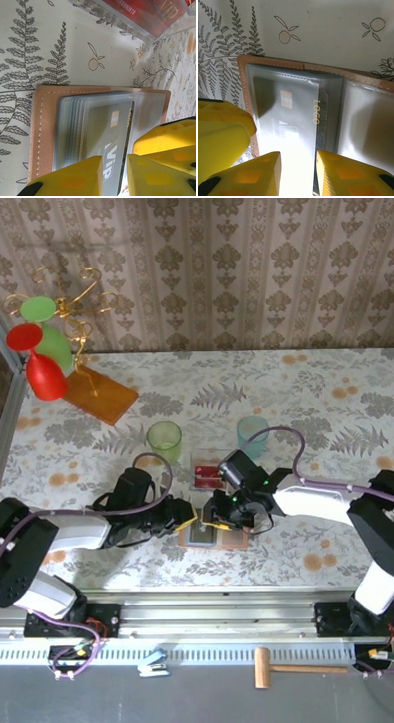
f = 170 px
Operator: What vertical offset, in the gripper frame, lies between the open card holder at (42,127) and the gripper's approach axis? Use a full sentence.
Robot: Looking through the wrist camera, the vertical separation between the gripper's forward line and the open card holder at (42,127) is 0.026 metres up.
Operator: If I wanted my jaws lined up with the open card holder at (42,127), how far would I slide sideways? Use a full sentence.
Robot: The side-to-side move that centers the gripper on the open card holder at (42,127) is 0.035 metres to the left.
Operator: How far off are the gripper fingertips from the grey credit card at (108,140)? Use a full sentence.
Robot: The grey credit card at (108,140) is located 0.022 metres from the end effector's fingertips.
